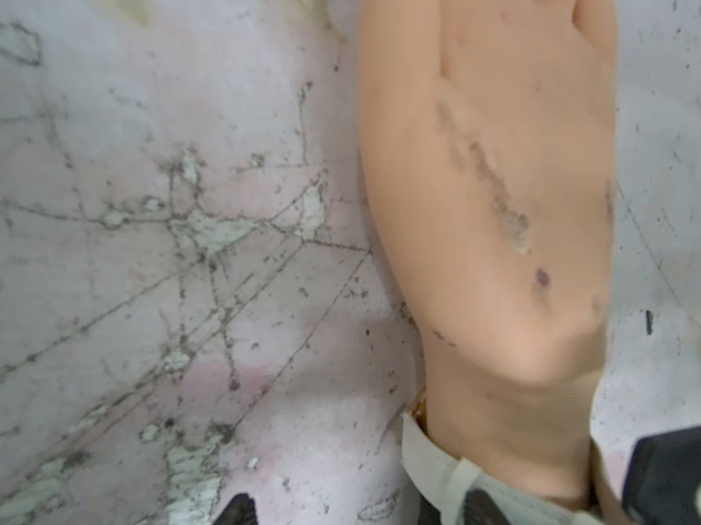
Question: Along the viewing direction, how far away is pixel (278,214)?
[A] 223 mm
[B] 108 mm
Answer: B

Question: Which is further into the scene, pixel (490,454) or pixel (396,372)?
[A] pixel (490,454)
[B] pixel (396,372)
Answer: B

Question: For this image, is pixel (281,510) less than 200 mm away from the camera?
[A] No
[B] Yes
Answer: B

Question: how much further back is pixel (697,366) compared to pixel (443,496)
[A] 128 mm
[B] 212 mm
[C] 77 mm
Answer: A

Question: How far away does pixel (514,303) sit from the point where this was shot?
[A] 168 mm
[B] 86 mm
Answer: B

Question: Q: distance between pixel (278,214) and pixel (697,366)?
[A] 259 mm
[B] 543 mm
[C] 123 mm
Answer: A

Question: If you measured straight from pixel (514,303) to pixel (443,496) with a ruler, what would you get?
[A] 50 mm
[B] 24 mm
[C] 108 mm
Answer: A

